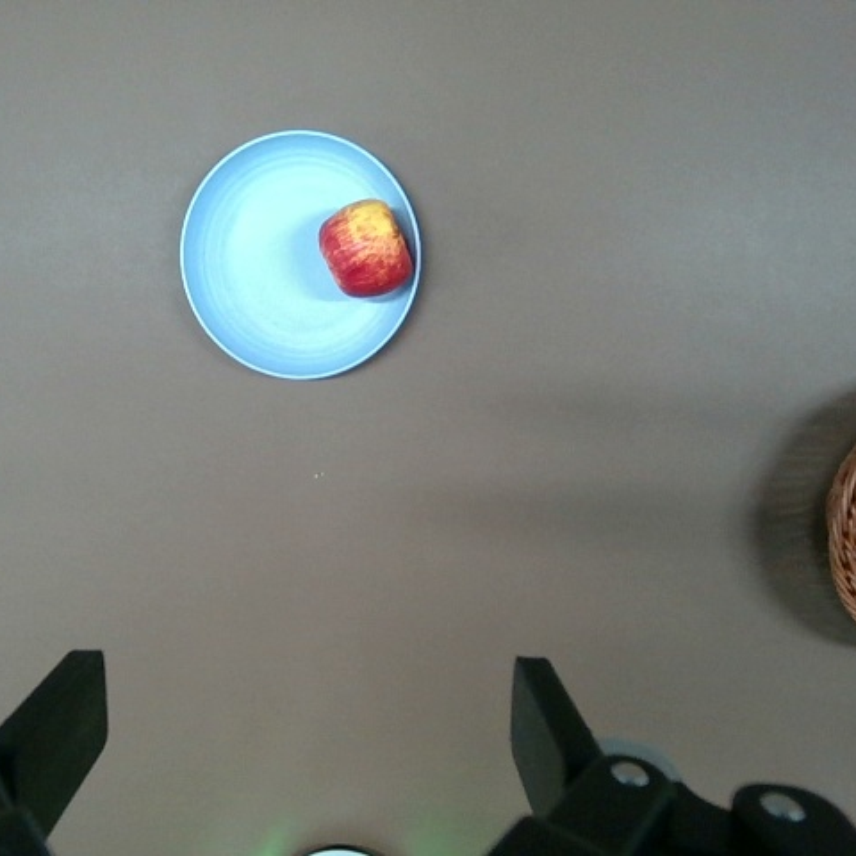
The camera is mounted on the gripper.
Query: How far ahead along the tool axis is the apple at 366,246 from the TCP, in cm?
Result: About 36.5 cm
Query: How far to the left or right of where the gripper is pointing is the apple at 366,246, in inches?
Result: Right 0.8 in
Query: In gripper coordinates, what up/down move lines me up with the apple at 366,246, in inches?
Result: Up 6.7 in
